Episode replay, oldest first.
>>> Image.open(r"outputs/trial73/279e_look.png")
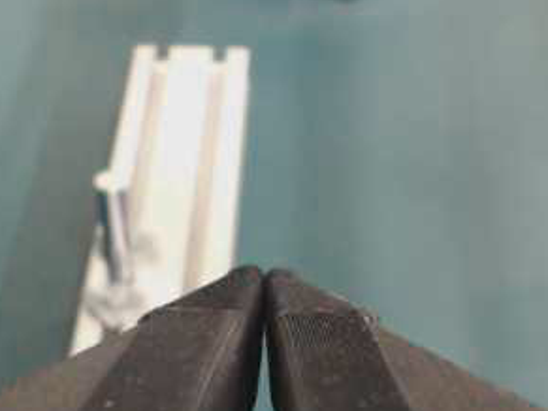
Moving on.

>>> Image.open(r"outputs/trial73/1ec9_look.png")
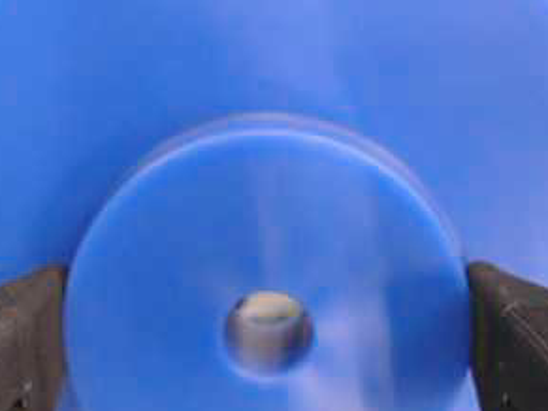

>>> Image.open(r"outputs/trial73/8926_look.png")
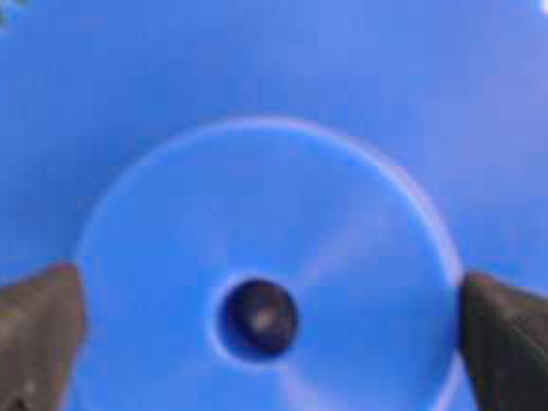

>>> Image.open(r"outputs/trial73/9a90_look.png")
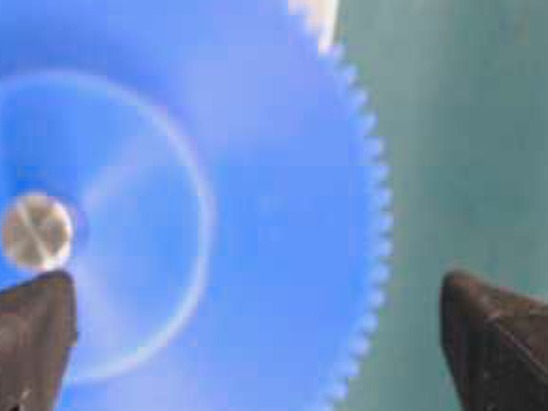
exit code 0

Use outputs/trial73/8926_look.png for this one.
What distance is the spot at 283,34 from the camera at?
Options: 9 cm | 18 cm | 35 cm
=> 18 cm
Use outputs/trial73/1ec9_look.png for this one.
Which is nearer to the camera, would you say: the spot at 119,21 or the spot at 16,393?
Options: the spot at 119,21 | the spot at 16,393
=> the spot at 16,393
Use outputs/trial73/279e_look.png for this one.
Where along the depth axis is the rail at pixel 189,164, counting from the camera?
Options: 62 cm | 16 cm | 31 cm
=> 62 cm
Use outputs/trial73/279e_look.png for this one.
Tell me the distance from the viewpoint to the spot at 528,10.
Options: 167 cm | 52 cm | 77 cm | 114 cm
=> 77 cm
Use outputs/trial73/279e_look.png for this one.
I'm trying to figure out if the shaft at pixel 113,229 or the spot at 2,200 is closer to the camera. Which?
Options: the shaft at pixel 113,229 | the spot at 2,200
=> the shaft at pixel 113,229
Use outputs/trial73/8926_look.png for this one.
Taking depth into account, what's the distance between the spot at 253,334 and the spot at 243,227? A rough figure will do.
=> 2 cm.
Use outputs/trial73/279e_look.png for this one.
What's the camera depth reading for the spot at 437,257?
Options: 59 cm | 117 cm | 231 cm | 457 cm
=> 59 cm
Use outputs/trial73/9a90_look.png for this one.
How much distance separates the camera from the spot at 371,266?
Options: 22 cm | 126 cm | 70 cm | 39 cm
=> 22 cm
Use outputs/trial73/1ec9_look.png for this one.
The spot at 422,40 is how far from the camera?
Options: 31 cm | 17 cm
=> 17 cm
